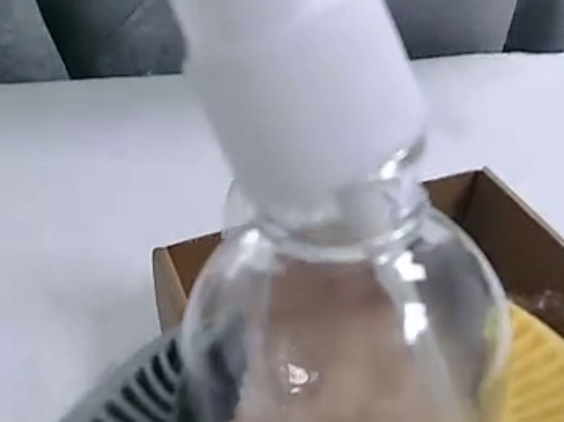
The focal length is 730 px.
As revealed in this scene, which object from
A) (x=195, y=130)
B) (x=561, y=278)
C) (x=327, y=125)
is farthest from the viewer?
(x=195, y=130)

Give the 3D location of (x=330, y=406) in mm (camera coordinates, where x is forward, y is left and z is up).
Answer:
(128, -8, -34)

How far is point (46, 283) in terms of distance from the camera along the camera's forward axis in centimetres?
33.5

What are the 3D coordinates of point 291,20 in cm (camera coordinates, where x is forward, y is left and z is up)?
(10.8, -0.1, 2.8)

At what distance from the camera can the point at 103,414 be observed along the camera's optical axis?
13.9 cm

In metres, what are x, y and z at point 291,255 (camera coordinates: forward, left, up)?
(0.128, -0.002, -0.008)

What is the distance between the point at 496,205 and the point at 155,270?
6.00 inches

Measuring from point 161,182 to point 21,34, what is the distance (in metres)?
0.131

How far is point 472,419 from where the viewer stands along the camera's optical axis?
129 mm

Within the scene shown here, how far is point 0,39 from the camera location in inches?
17.01

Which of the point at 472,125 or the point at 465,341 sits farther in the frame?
the point at 472,125

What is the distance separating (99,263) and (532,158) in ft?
0.799

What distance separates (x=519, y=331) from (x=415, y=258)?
0.038 m

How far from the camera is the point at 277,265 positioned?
0.129 m

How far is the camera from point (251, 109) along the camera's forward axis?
116 mm

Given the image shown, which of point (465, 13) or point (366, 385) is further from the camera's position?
point (465, 13)

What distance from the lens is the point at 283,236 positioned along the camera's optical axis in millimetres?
128

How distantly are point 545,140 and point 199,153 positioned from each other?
0.667 feet

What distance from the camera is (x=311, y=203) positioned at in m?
0.122

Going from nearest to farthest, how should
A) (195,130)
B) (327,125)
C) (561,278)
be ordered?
(327,125) → (561,278) → (195,130)

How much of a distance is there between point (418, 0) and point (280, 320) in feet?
1.223

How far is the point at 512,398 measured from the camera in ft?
0.453

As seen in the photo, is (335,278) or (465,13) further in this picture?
(465,13)
